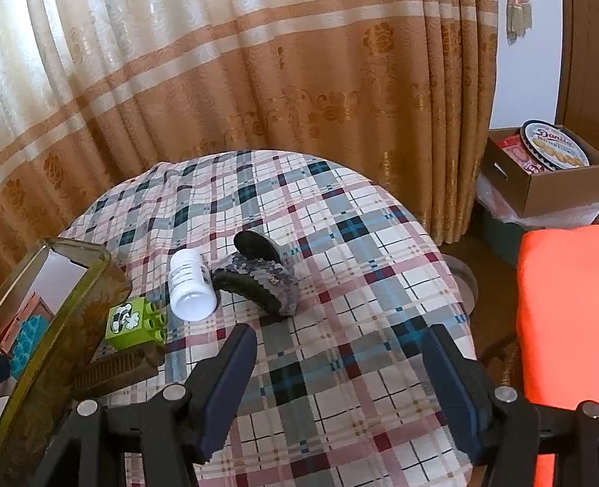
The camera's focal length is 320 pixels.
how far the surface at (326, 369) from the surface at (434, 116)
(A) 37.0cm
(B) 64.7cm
(B)

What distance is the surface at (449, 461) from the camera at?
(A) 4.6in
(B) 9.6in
(A)

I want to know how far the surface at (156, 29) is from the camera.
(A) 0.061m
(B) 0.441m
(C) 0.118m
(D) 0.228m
(B)

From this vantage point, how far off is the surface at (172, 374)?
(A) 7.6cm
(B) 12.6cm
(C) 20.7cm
(C)

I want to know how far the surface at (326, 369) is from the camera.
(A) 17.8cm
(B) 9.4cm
(A)

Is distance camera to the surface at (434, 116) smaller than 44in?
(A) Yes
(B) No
(A)

